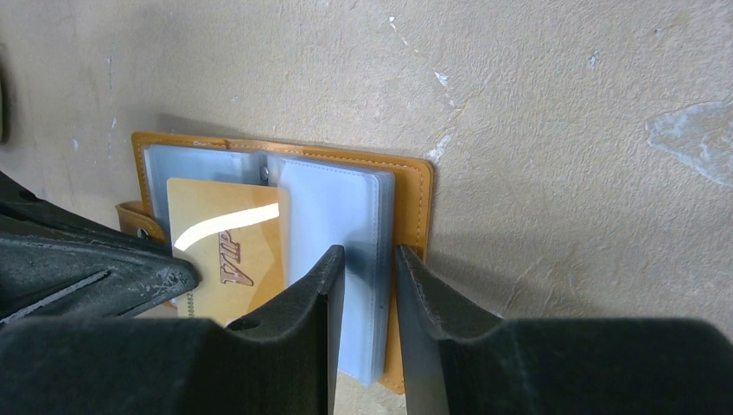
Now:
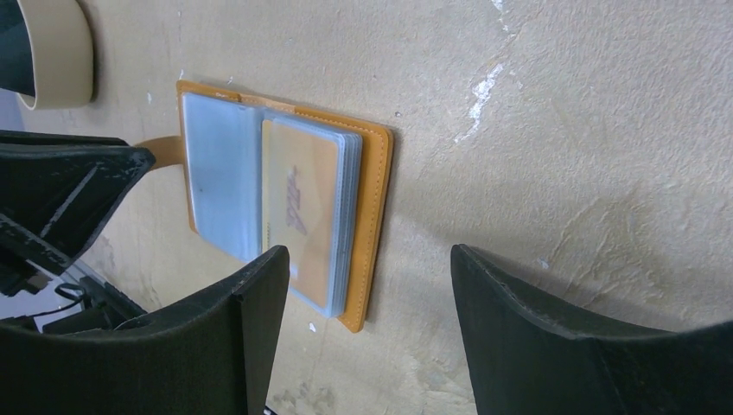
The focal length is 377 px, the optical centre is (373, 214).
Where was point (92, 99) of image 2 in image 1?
[2, 142]
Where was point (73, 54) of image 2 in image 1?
out of view
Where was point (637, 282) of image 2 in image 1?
hidden
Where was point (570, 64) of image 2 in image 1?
[511, 139]
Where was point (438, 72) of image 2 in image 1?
[390, 138]
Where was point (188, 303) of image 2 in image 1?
on the gripper
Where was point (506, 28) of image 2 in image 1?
[452, 102]
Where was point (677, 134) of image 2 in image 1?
[604, 204]
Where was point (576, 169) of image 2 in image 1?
[522, 232]
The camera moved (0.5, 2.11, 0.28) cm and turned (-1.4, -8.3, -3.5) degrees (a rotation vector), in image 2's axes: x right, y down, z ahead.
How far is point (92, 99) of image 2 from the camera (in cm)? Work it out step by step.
Match in image 1: (2, 142)
Lens distortion: small
Without the rotation = (2, 142) rotated by (1.4, 8.3, 3.5) degrees = (100, 123)
Disparity in y = 123 - 99 = 24 px
Pixels from centre = 123 - 214 = -91 px
Depth = (focal length * move down - pixels from centre * move ahead) / disparity = (377 * 2.11 - (-91) * 0.28) / 24 = (795.47 - (-25.48)) / 24 = 820.95 / 24 = 34.2 cm
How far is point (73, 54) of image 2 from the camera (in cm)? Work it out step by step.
Match in image 1: out of view, so can't triangulate
Estimated depth ~ 30.2 cm
